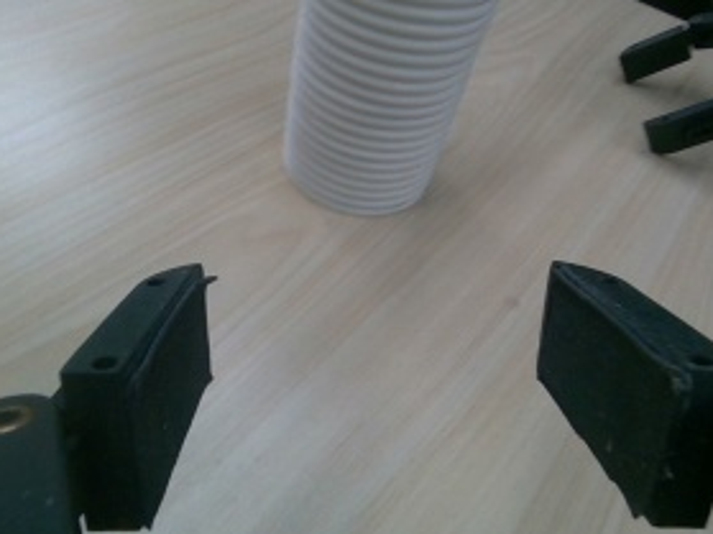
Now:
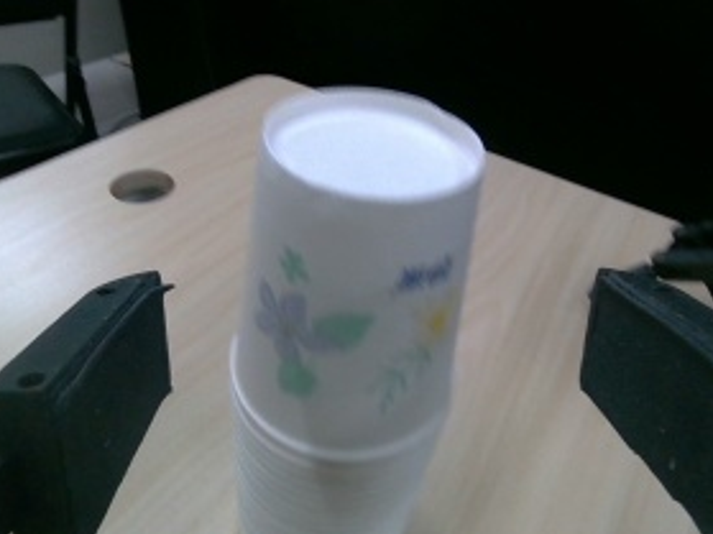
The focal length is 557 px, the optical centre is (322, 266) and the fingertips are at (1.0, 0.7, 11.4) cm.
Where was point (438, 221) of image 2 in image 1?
out of view
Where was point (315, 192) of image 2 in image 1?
out of view
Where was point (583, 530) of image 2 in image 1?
[587, 213]
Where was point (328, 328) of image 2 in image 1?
out of view
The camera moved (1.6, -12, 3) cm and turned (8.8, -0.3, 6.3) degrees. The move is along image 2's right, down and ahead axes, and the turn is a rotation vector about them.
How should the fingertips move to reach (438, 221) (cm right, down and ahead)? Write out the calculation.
Match in image 1: out of view, so can't triangulate
Depth: about 12.0 cm
Right of the camera = (x - centre x) * depth / focal length = (438 - 322) * 12.0 / 557 = 2.5 cm
Down from the camera = (y - centre y) * depth / focal length = (221 - 266) * 12.0 / 557 = -1.0 cm
From the fingertips = (right, down, depth) - fingertips = (2.5, -1.0, 12.0) - (1.0, 0.7, 11.4) = (1.5, -1.7, 0.6) cm
Between the fingers? maybe
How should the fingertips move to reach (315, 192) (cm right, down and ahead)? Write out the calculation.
Match in image 1: out of view, so can't triangulate
Depth: about 11.7 cm
Right of the camera = (x - centre x) * depth / focal length = (315 - 322) * 11.7 / 557 = -0.1 cm
Down from the camera = (y - centre y) * depth / focal length = (192 - 266) * 11.7 / 557 = -1.6 cm
From the fingertips = (right, down, depth) - fingertips = (-0.1, -1.6, 11.7) - (1.0, 0.7, 11.4) = (-1.1, -2.3, 0.3) cm
Between the fingers? no
